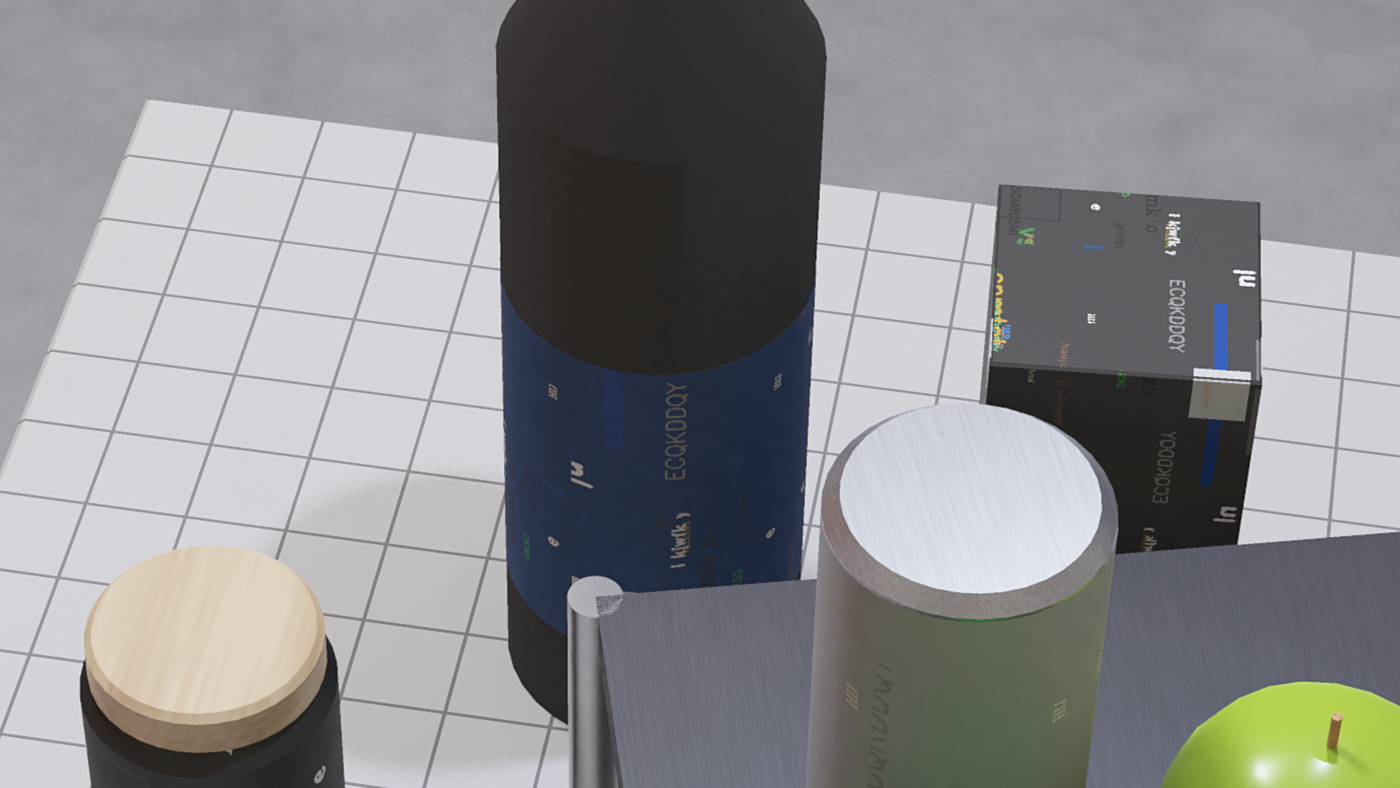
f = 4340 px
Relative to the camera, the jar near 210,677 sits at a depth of 1114 mm.
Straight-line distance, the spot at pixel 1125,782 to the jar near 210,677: 237 mm.
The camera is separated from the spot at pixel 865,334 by 1410 mm.
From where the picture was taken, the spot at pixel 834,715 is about 987 mm away.
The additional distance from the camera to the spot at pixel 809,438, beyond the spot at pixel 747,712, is 301 mm.
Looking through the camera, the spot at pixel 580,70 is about 1120 mm away.
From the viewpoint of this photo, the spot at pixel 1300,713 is 989 mm away.
